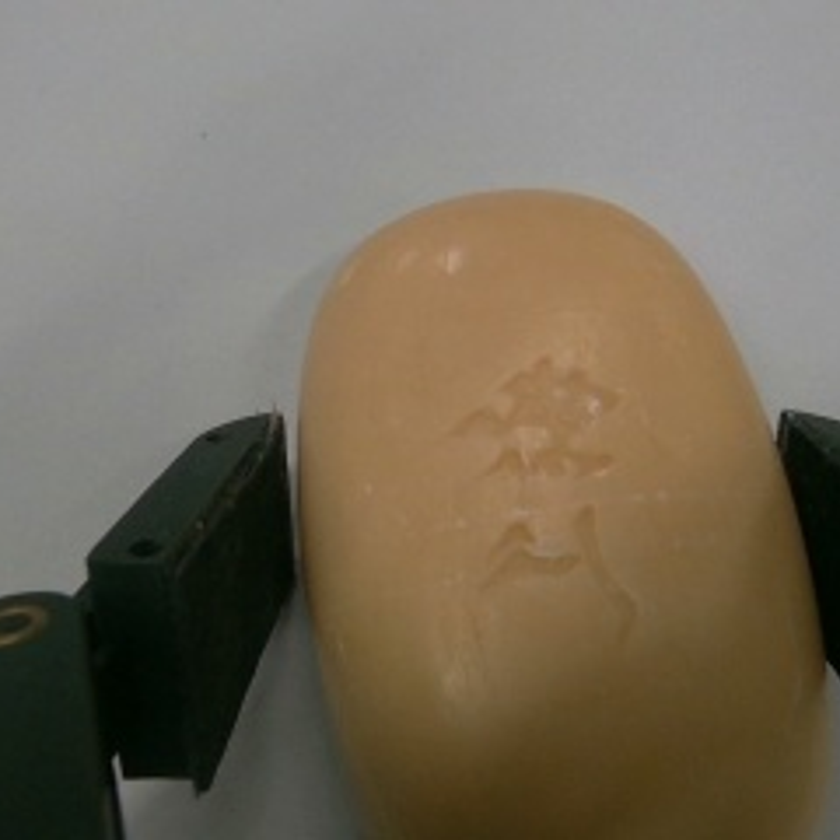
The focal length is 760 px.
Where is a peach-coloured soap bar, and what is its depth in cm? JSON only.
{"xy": [558, 568], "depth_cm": 7.1}
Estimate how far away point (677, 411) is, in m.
0.078
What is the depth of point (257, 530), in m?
0.081
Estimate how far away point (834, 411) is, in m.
0.111
